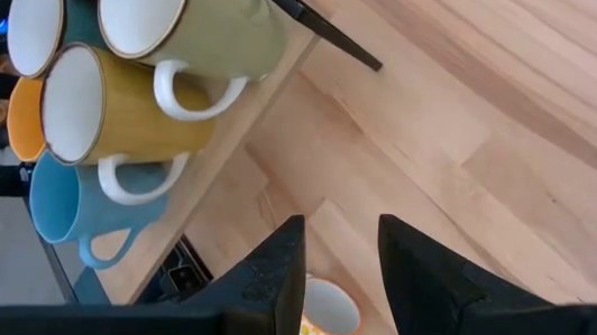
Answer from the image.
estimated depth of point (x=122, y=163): 0.308 meters
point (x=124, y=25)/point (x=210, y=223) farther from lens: Point (x=210, y=223)
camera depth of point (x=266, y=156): 0.514 meters
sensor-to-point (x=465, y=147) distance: 0.380 meters
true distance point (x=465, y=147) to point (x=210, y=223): 0.380 meters
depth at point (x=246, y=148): 0.533 meters
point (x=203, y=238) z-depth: 0.570 meters
